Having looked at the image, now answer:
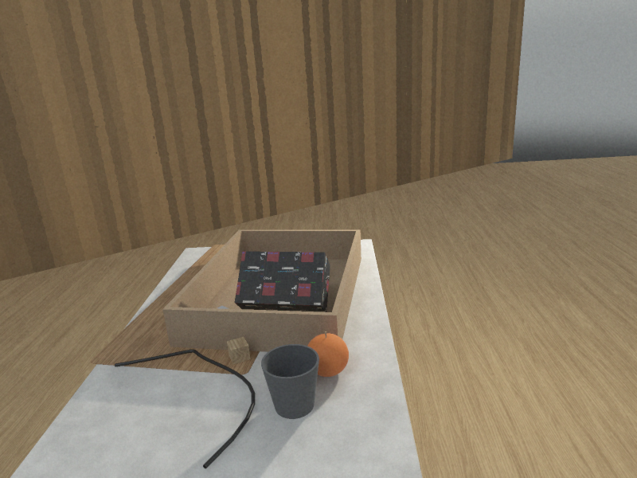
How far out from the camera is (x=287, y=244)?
1.17 meters

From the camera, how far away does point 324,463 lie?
0.58m

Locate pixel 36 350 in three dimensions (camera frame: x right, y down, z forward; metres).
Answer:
(-1.353, 0.532, 2.306)

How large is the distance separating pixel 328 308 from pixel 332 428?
1.041ft

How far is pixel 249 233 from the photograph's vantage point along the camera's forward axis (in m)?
1.18

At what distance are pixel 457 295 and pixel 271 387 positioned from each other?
2071 millimetres

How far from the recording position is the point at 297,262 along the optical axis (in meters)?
0.89

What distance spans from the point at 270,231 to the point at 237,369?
453 mm

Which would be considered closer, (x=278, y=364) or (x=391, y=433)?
(x=391, y=433)

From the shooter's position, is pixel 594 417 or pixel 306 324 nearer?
pixel 306 324

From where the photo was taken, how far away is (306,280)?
0.87m

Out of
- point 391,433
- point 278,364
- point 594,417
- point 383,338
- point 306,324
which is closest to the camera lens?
point 391,433

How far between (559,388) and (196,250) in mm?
1452

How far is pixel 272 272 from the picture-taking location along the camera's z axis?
891mm

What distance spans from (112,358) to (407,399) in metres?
1.27

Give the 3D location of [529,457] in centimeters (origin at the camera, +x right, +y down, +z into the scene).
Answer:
(66.8, 69.3, 152.6)

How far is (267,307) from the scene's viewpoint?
0.89 meters

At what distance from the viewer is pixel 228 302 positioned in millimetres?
985

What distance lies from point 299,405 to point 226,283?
18.72 inches

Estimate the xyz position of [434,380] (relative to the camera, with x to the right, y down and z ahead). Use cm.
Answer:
(46.0, 56.2, 191.1)

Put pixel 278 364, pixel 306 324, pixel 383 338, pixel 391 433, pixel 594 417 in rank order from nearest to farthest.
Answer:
pixel 391 433 < pixel 278 364 < pixel 306 324 < pixel 383 338 < pixel 594 417

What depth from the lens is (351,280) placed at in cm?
96.1

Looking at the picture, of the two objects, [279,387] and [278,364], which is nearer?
[279,387]
